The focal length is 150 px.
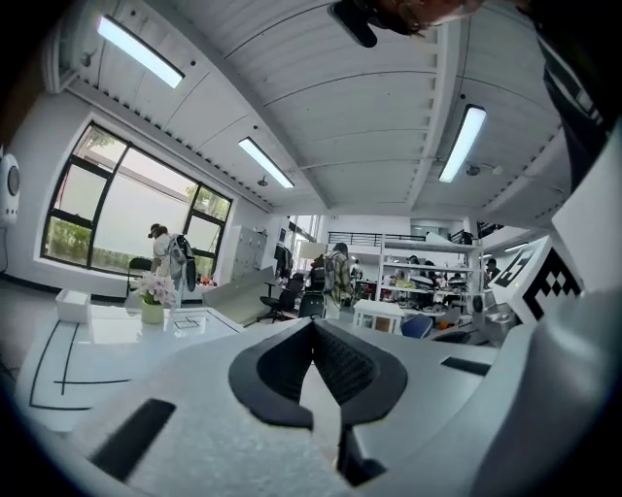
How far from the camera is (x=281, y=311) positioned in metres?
2.65

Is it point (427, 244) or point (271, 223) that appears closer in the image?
point (427, 244)

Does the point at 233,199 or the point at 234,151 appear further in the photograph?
the point at 233,199

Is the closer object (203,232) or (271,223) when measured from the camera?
(203,232)

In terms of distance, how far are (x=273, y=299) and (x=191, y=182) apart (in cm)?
304.8

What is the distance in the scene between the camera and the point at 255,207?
13.073 feet

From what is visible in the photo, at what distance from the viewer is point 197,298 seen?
2.54 m

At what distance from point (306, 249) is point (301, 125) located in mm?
3683

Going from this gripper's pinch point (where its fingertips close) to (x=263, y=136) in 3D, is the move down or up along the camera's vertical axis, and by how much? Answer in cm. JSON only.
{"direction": "up", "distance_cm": 165.3}

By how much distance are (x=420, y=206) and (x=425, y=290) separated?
74.42 inches

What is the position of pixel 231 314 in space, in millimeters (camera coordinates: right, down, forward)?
(-1388, 1222, 2279)

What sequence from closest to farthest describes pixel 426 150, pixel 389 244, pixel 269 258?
1. pixel 426 150
2. pixel 389 244
3. pixel 269 258

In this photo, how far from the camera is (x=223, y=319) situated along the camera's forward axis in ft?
2.17

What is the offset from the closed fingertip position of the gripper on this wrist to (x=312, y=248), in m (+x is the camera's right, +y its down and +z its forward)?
(0.065, 0.037, 4.688)

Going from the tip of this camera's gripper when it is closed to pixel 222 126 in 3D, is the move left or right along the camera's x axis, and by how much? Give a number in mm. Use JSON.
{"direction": "left", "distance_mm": 1295}

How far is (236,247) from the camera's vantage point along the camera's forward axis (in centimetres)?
301.0

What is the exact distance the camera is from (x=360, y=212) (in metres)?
3.36

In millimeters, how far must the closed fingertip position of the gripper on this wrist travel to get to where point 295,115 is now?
2117

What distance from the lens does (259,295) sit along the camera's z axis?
3.15 metres

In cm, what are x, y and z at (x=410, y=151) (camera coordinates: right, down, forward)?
(140.4, -131.1, 161.0)

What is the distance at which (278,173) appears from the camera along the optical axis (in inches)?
84.58

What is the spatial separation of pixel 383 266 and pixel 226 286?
3.03 meters

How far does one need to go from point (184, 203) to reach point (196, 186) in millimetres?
462

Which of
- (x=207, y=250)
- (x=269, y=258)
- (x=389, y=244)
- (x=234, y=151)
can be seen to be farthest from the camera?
(x=269, y=258)

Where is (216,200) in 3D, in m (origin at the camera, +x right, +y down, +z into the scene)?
(-2.282, -1.092, 3.131)

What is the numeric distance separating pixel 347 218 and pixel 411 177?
341.4cm

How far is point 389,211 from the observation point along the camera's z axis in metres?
3.10
